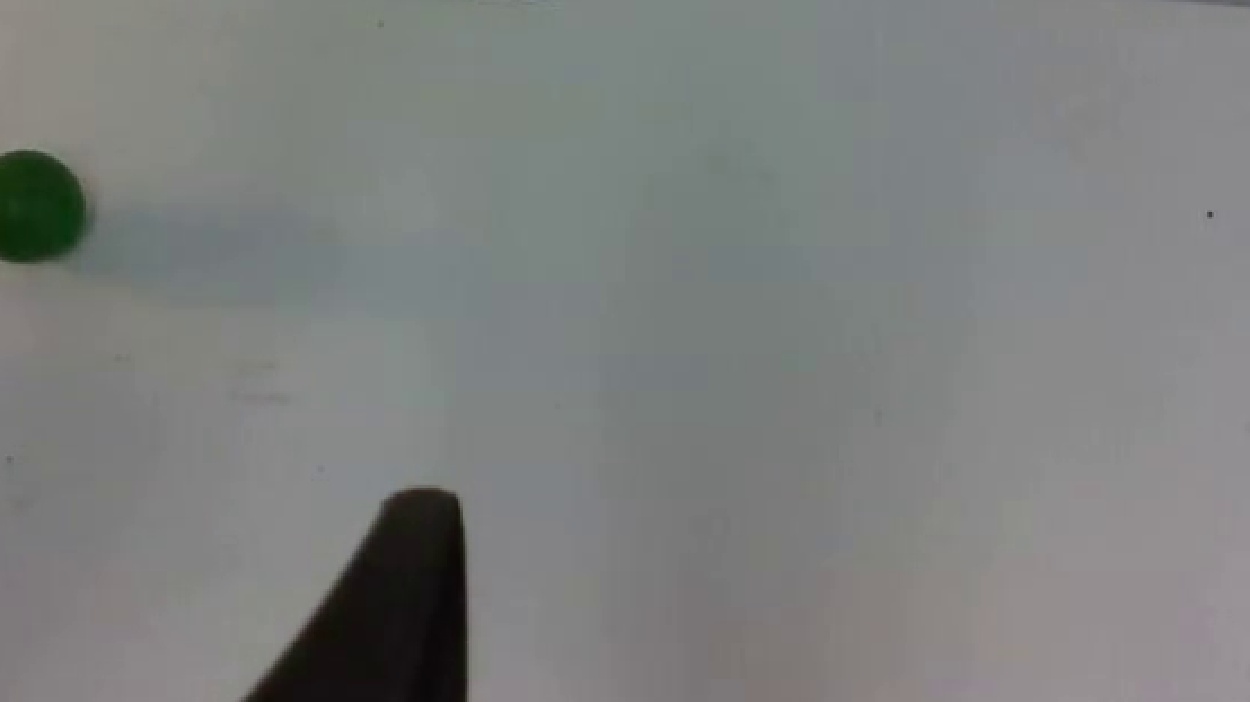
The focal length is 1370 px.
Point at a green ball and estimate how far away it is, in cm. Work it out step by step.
Pixel: (23, 206)
Edge pixels: (25, 152), (25, 260)
Size in pixels = 260 − 152 = 108 px
Actual size ≈ 4.2 cm
Depth = focal length × actual size ÷ size in pixels = 1370 × 4.2 ÷ 108 = 53.3 cm
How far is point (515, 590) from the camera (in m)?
0.477
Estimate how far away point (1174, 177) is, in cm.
56.5
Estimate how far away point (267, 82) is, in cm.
60.2
